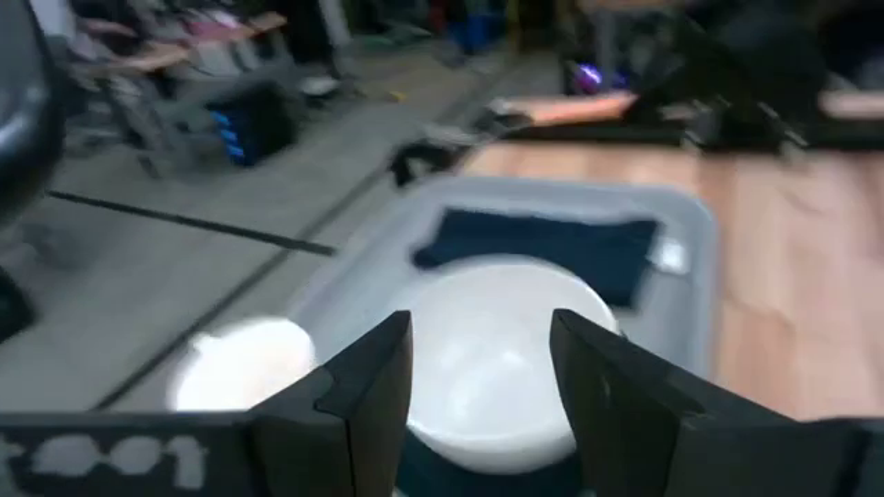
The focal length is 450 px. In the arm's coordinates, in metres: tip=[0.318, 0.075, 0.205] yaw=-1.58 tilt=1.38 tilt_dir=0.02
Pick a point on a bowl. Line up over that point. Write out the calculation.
Bowl: at (499, 344)
Spot straight below the gripper: below the image
Gap right in the image: about 0.005 m
Gap up in the image: about 0.172 m
Image right, in the arm's axes = (cos(yaw), sin(yaw)) = (cos(-1.58), sin(-1.58)) = (-0.009, -1.000)
Image up, in the arm's axes = (-sin(yaw), cos(yaw)) = (1.000, -0.009)
Move = gap right * image right + gap up * image up = 0.005 * (-0.009, -1.000) + 0.172 * (1.000, -0.009) = (0.172, -0.007) m
Goal = tip + move = (0.318, 0.075) + (0.172, -0.007) = (0.490, 0.068) m
Length of the move = sqrt(0.172^2 + (-0.007)^2) = 0.172 m
Lined up already (within 0.02 m)? 0.172 >= 0.02, so no
